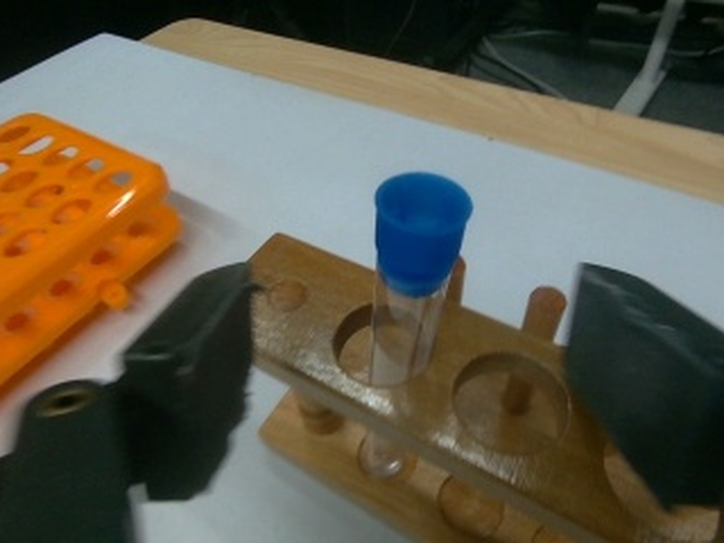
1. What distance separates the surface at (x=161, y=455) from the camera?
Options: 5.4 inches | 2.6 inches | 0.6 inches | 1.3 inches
2.6 inches
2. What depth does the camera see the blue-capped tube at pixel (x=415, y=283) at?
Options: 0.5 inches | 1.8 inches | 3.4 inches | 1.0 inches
3.4 inches
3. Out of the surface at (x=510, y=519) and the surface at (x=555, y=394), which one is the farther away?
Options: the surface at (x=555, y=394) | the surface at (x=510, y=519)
the surface at (x=510, y=519)
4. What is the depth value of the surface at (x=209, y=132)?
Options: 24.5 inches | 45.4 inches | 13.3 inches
13.3 inches
